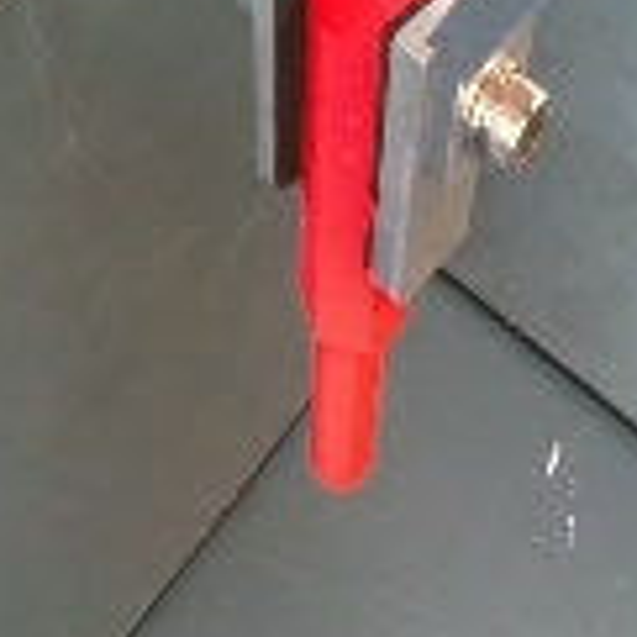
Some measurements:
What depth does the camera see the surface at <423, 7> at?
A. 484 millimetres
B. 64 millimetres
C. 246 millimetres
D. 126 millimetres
D

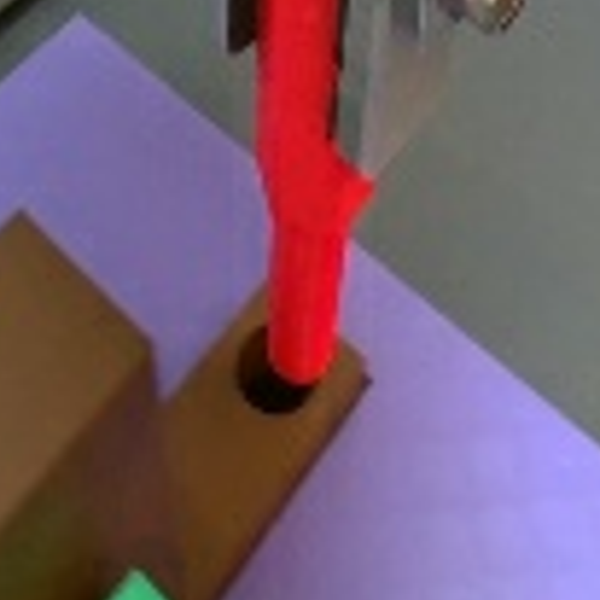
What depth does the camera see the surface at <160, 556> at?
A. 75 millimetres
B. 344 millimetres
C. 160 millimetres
C

